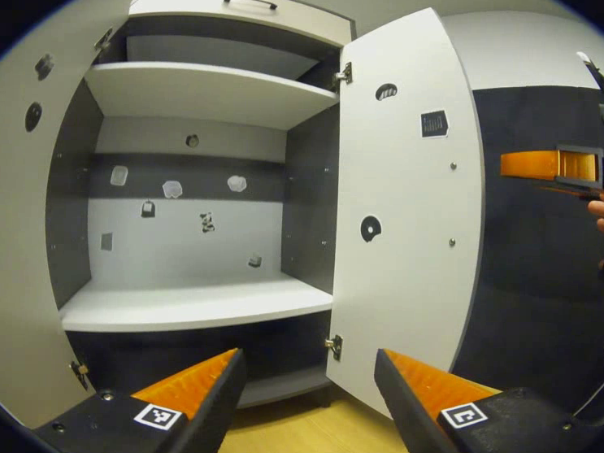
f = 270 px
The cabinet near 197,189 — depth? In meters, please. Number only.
0.583
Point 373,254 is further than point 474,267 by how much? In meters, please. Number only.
0.132
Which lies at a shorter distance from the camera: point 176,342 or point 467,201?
point 467,201
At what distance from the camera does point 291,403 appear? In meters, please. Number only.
0.442
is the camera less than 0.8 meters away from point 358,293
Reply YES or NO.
YES
